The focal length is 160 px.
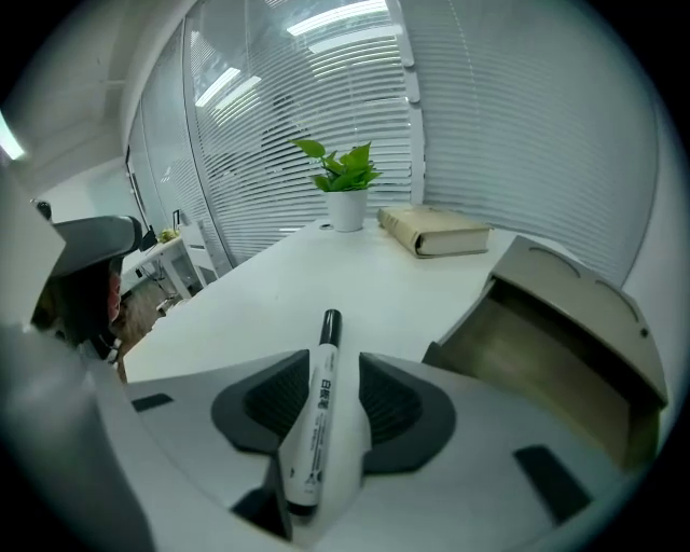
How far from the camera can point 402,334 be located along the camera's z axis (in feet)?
0.44

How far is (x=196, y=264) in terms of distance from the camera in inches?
27.93

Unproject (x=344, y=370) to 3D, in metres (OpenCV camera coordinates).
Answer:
(0.002, 0.073, 0.114)

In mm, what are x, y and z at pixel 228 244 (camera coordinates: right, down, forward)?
(-707, -193, 879)

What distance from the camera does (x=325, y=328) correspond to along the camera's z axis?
137mm

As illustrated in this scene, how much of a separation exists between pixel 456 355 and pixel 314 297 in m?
0.16

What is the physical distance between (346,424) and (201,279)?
1.11 meters

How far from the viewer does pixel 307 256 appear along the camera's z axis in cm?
29.4

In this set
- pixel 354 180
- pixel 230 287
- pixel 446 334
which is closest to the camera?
pixel 446 334

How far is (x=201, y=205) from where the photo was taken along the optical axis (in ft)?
2.50

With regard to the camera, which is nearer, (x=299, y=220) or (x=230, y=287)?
(x=230, y=287)

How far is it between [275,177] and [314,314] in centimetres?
59.1

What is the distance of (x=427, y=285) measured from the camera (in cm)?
18.8

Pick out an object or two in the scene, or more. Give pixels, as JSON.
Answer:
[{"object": "box", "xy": [560, 323]}]

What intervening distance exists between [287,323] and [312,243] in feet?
0.74

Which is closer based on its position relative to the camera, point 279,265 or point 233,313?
point 233,313

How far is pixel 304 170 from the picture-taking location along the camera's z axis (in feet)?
1.59

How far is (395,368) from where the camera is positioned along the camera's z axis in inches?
3.14
